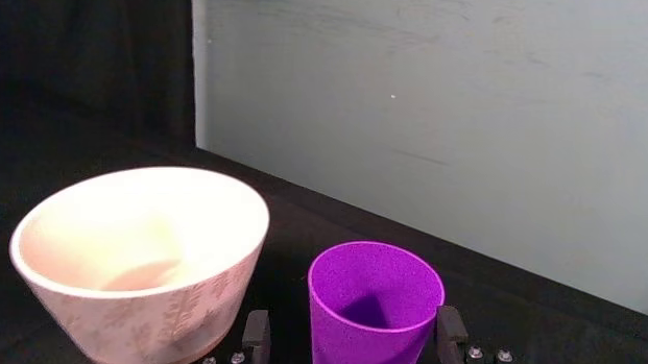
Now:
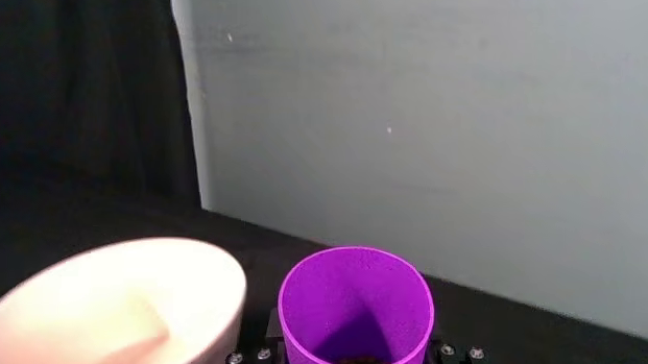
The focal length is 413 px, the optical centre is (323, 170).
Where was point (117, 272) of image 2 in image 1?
[140, 194]
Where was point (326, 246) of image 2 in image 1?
[328, 196]
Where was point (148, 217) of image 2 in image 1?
[155, 152]
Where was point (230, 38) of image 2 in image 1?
out of view
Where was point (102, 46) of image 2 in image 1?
out of view
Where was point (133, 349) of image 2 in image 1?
[149, 267]
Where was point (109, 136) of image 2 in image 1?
[109, 71]
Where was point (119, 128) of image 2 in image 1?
[120, 65]
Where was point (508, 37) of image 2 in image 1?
[522, 16]
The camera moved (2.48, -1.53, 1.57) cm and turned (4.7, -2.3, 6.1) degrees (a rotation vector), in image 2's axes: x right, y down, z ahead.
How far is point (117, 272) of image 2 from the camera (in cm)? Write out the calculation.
Same point in image 1: (140, 194)
Lens distortion: small
With the camera's turn undone = (140, 194) rotated by (-4.7, 2.3, -6.1) degrees = (163, 246)
Parallax in x = 163 - 117 = 46 px
Pixels from centre = 163 - 323 = -160 px
Depth = (focal length * move right - pixels from centre * move ahead) / parallax = (413 * 2.48 - (-160) * 1.57) / 46 = (1024.24 - (-251.2)) / 46 = 1275.44 / 46 = 27.7 cm
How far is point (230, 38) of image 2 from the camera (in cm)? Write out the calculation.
Same point in image 1: out of view, so can't triangulate
Depth by eye ≈ 77.4 cm
